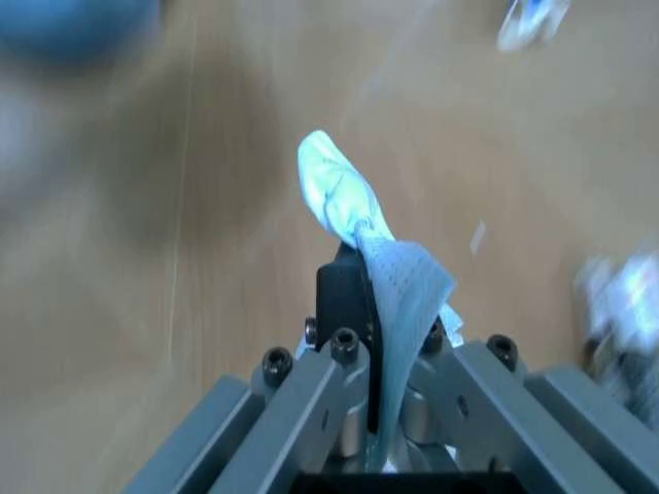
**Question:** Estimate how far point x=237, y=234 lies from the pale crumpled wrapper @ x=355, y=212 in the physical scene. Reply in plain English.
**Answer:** Around 24.3 cm, point to point.

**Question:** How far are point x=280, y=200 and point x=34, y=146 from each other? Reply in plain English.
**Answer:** The distance is about 38.9 cm.

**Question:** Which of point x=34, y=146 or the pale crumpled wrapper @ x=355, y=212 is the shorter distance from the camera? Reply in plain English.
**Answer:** The pale crumpled wrapper @ x=355, y=212 is closer to the camera.

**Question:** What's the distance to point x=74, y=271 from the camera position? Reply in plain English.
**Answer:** It's about 36.0 cm away.

